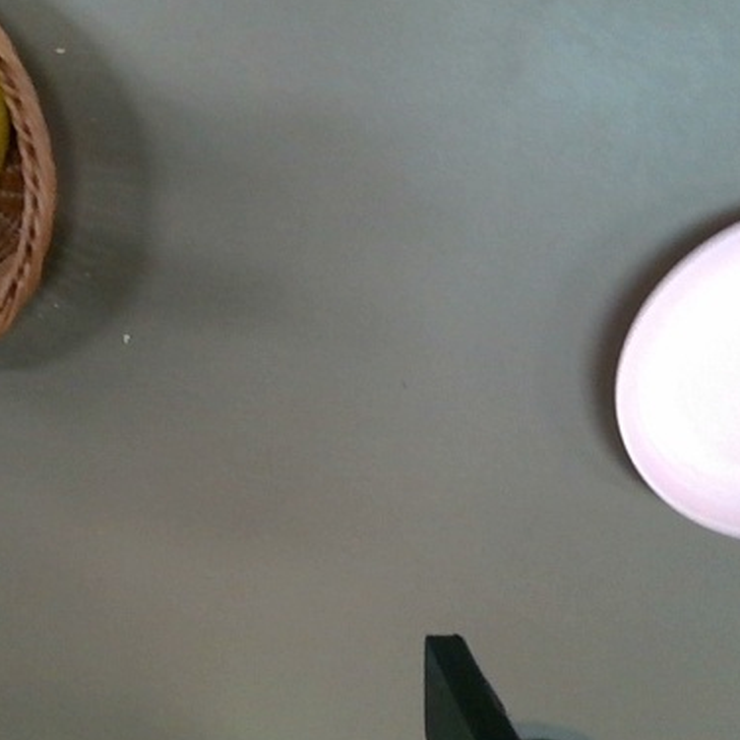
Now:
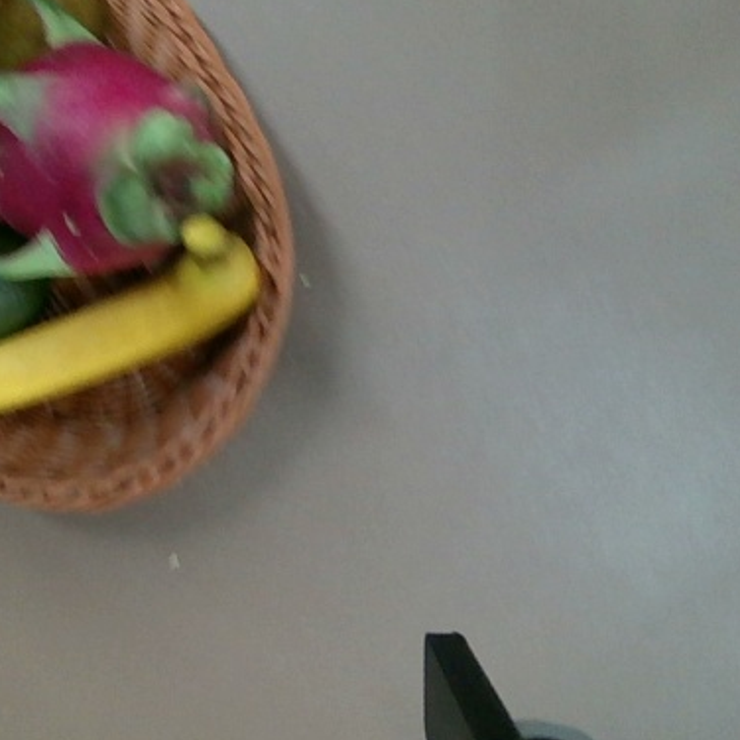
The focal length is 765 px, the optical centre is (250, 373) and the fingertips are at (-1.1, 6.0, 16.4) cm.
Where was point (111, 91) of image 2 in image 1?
out of view
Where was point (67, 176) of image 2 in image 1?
out of view
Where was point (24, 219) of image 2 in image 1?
out of view
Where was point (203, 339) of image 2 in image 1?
[4, 148]
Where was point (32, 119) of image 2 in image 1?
out of view
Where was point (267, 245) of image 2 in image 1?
out of view
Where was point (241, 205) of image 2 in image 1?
out of view
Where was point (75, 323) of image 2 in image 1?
out of view
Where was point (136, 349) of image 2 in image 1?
out of view
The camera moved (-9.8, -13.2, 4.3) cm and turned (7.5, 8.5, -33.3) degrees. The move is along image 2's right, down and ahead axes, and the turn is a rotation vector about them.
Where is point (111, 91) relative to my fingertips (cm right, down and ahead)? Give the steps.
Match in image 1: out of view, so can't triangulate
Depth ~ 30.5 cm
Right of the camera = (x - centre x) * depth / focal length = (111 - 250) * 30.5 / 765 = -5.5 cm
Down from the camera = (y - centre y) * depth / focal length = (91 - 373) * 30.5 / 765 = -11.2 cm
From the fingertips = (right, down, depth) - fingertips = (-5.5, -11.2, 30.5) - (-1.1, 6.0, 16.4) = (-4.4, -17.2, 14.1) cm
Would closing now pinch that exact spot? no
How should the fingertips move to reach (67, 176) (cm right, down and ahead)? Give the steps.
Match in image 1: out of view, so can't triangulate
Depth ~ 30.7 cm
Right of the camera = (x - centre x) * depth / focal length = (67 - 250) * 30.7 / 765 = -7.3 cm
Down from the camera = (y - centre y) * depth / focal length = (176 - 373) * 30.7 / 765 = -7.9 cm
From the fingertips = (right, down, depth) - fingertips = (-7.3, -7.9, 30.7) - (-1.1, 6.0, 16.4) = (-6.2, -13.9, 14.3) cm
Would closing now pinch that exact spot? no
